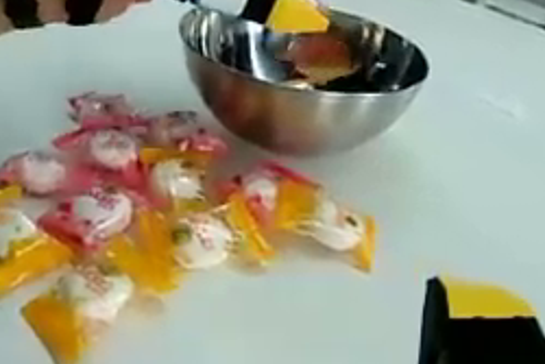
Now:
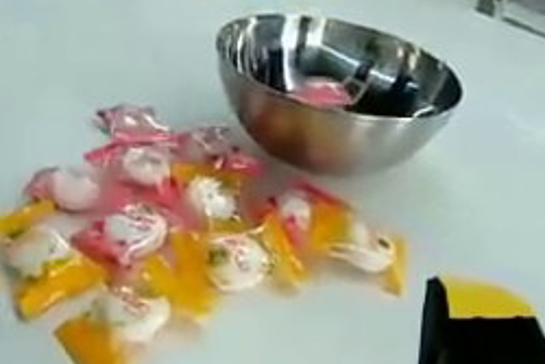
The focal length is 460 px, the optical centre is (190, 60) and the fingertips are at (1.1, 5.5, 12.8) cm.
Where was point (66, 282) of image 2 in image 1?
[33, 262]
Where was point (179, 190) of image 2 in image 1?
[145, 172]
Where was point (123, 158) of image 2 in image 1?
[90, 142]
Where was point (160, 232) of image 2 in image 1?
[125, 211]
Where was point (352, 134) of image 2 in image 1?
[318, 114]
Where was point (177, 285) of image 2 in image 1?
[141, 264]
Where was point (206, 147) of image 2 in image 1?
[172, 130]
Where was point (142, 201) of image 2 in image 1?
[108, 183]
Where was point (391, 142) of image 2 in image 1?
[357, 122]
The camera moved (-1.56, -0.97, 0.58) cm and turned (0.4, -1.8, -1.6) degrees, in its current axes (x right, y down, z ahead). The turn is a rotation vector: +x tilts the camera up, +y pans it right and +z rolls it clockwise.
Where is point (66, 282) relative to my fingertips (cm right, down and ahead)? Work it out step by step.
Match in image 1: (33, 262)
Lens distortion: too large to triangulate
Depth ≈ 21.7 cm
Right of the camera ≈ -6.6 cm
Down from the camera ≈ 11.7 cm
From the fingertips = (right, down, depth) - fingertips = (-6.6, 11.7, 21.7) - (1.1, 5.5, 12.8) = (-7.7, 6.2, 8.9) cm
Between the fingers? no
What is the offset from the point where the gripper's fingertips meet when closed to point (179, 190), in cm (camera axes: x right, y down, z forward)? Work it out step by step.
Match in image 1: (145, 172)
Lens distortion: small
Without the rotation = (145, 172) rotated by (-0.4, 1.8, 1.6) degrees = (156, 174)
Parallax in x = 156 - 179 = -23 px
Pixels from centre = 156 - 190 = -34 px
Depth = (focal length · move right - pixels from centre · move ahead) / parallax = (460 · (-1.56) - (-34) · 0.58) / (-23) = (-717.6 - (-19.72)) / (-23) = -697.88 / (-23) = 30.3 cm
Right of the camera ≈ -0.7 cm
Down from the camera ≈ 8.8 cm
From the fingertips = (right, down, depth) - fingertips = (-0.7, 8.8, 30.3) - (1.1, 5.5, 12.8) = (-1.8, 3.3, 17.5) cm
Between the fingers? no
